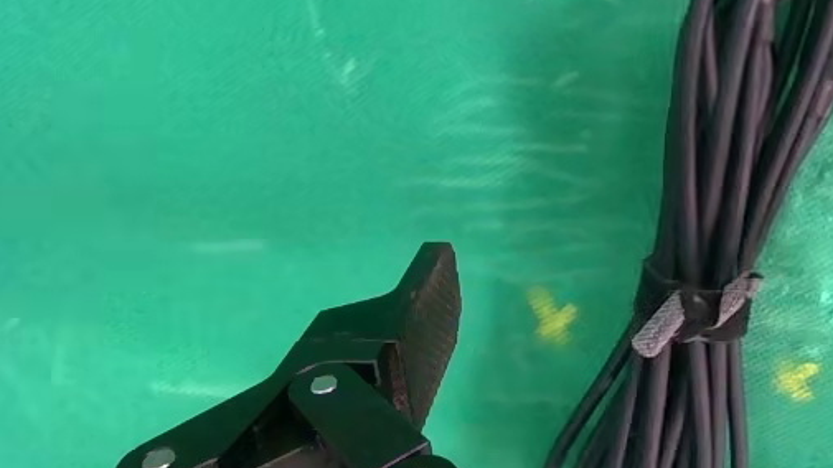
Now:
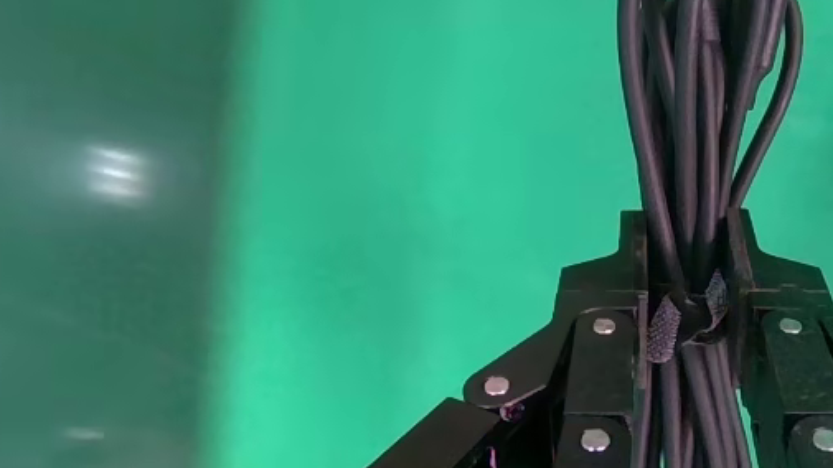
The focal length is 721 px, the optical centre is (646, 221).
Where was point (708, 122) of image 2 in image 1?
moved
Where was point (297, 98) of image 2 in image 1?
out of view
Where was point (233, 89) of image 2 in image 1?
out of view
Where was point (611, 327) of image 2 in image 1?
on the gripper
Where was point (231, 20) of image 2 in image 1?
out of view
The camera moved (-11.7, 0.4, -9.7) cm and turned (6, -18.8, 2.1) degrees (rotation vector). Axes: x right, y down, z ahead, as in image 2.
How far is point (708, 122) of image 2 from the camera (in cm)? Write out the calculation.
Match in image 1: it moved, so can't triangulate
Depth ≈ 14.8 cm
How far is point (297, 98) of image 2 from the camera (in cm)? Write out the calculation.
Match in image 1: out of view, so can't triangulate
Depth ≈ 34.1 cm
